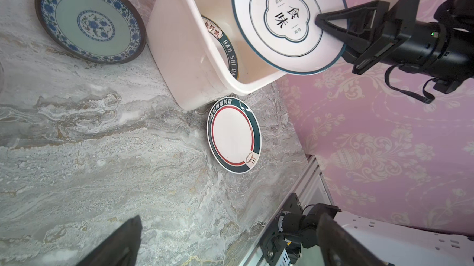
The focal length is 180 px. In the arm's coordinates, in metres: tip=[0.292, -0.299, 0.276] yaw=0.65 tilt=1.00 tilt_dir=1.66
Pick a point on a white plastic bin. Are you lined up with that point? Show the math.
White plastic bin: pixel (194, 66)
Where the gripper would land if it went straight down: (118, 202)
Gap right in the image ≈ 0.048 m
Gap up in the image ≈ 0.187 m
Image right, in the arm's axes = (cos(yaw), sin(yaw)) = (cos(0.65), sin(0.65)) = (0.796, 0.605)
Image up, in the arm's axes = (-sin(yaw), cos(yaw)) = (-0.605, 0.796)
Move = gap right · image right + gap up · image up = 0.048 · (0.796, 0.605) + 0.187 · (-0.605, 0.796) = (-0.075, 0.178) m
New position = tip + move = (0.292, -0.299) + (-0.075, 0.178) = (0.217, -0.121) m
Length of the move = √((-0.075)² + 0.178²) = 0.193 m
Lined up (within 0.02 m)? 0.193 ≥ 0.02, so no
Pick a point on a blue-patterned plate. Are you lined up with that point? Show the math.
Blue-patterned plate: pixel (89, 18)
Where the gripper would land if it went straight down: (118, 202)
Gap right in the image ≈ -0.093 m
Gap up in the image ≈ 0.279 m
Image right, in the arm's axes = (cos(yaw), sin(yaw)) = (cos(0.65), sin(0.65)) = (0.796, 0.605)
Image up, in the arm's axes = (-sin(yaw), cos(yaw)) = (-0.605, 0.796)
Move = gap right · image right + gap up · image up = -0.093 · (0.796, 0.605) + 0.279 · (-0.605, 0.796) = (-0.243, 0.166) m
New position = tip + move = (0.292, -0.299) + (-0.243, 0.166) = (0.049, -0.133) m
Length of the move = √((-0.243)² + 0.166²) = 0.294 m
Lined up (within 0.02 m)? 0.294 ≥ 0.02, so no
